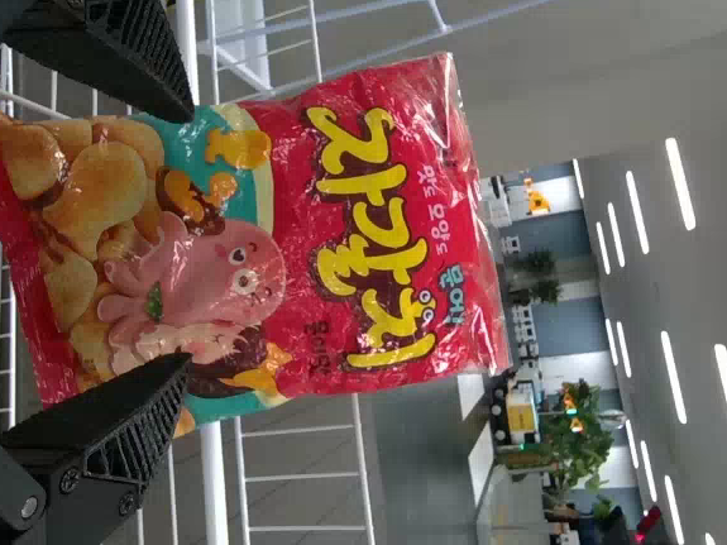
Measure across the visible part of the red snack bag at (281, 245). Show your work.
Physical span ~ 21.5 cm
Opposite edges: (13, 279), (480, 221)
Span in the image = sqrt((480 - 13)**2 + (279 - 221)**2) = 471 px
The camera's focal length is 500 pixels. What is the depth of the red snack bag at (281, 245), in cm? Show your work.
Distance = focal length * physical span / span in the image = 500 * 21.5 / 471 = 22.8 cm
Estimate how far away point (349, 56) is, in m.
1.478
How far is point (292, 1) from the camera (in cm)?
156.9
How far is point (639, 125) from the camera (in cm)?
166.2
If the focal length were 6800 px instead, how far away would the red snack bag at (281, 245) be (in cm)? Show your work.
Distance = focal length * physical span / span in the image = 6800 * 21.5 / 471 = 310.4 cm
